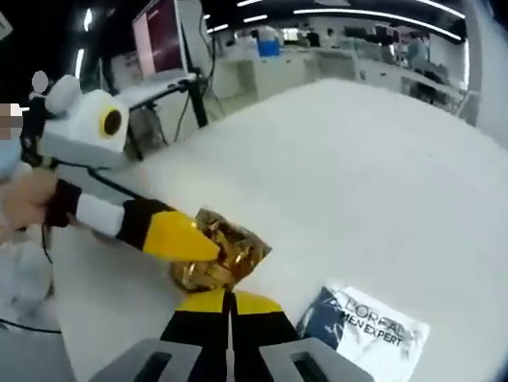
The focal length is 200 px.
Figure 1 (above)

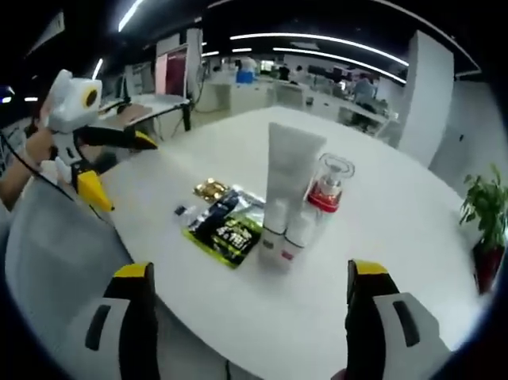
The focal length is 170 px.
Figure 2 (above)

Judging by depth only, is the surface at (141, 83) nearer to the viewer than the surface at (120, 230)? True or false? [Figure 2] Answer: false
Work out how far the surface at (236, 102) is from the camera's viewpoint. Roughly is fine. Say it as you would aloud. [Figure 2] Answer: one hundred seven inches
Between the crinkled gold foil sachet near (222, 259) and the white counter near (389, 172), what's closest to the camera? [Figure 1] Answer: the crinkled gold foil sachet
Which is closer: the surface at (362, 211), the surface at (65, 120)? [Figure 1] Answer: the surface at (65, 120)
